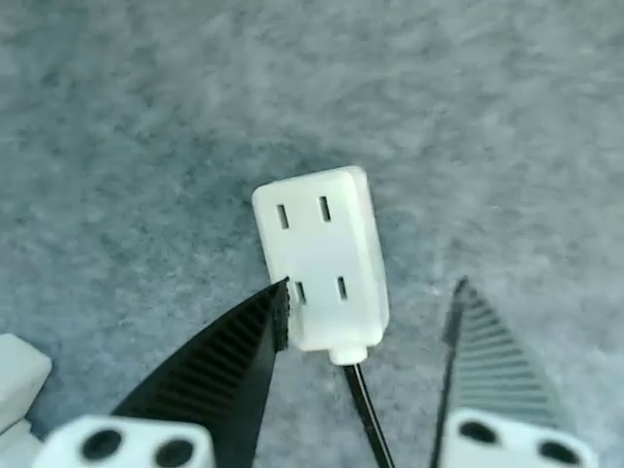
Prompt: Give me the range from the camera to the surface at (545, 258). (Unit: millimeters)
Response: 123mm from the camera.

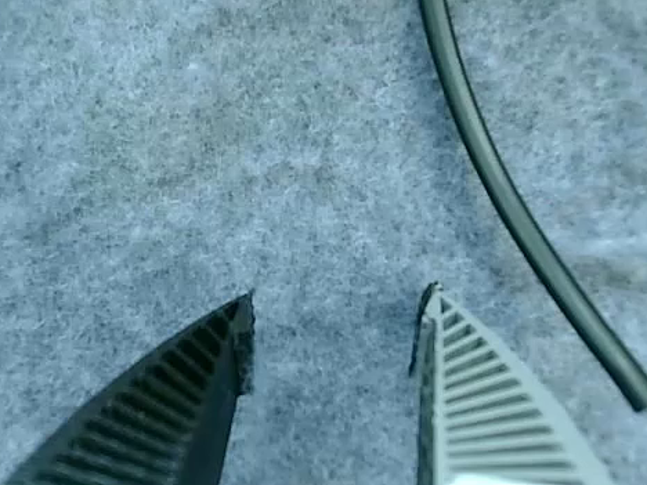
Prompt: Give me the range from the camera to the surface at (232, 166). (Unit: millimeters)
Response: 128mm from the camera.

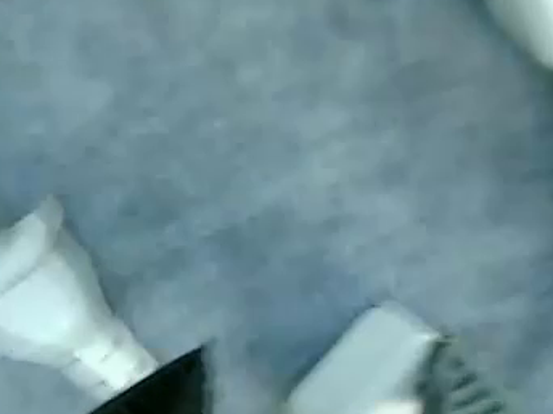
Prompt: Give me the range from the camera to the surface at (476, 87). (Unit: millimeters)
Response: 109mm from the camera.

